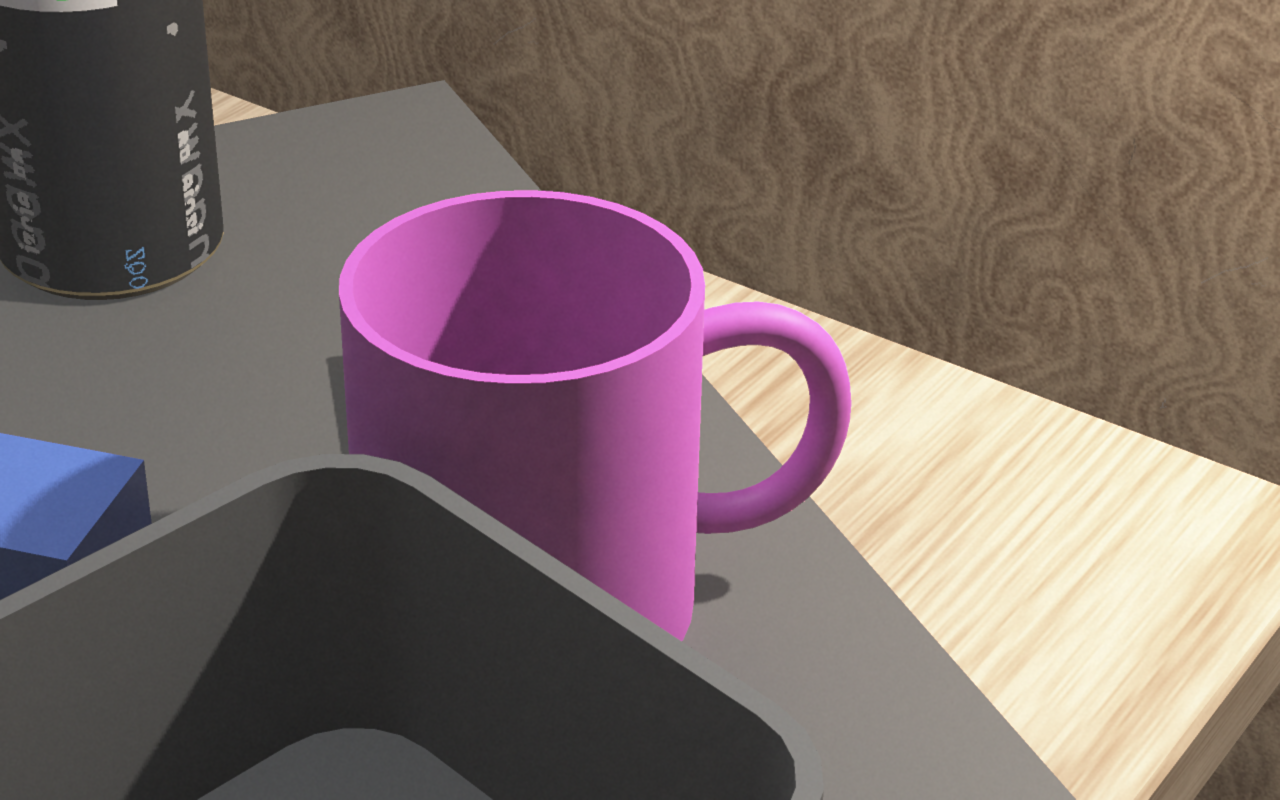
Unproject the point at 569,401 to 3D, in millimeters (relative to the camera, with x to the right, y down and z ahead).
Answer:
(-15, 0, 513)

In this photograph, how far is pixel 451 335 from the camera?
1.932 feet

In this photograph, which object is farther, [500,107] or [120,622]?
[500,107]

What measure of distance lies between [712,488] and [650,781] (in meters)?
0.159

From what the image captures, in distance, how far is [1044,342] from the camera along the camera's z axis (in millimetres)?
975

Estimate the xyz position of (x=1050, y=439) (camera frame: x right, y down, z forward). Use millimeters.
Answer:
(110, 11, 653)

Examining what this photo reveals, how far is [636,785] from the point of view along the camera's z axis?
0.487 metres

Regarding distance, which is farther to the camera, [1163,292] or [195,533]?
[1163,292]

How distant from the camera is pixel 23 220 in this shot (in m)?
0.688

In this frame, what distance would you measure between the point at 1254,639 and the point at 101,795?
271mm

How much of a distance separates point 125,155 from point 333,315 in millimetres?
73

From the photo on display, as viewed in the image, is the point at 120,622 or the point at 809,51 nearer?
the point at 120,622

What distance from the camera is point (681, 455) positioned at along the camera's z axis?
546 millimetres

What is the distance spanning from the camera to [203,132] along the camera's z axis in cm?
69.4

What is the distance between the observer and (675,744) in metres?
0.471

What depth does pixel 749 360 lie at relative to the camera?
682 millimetres

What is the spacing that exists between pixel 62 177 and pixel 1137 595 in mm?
311
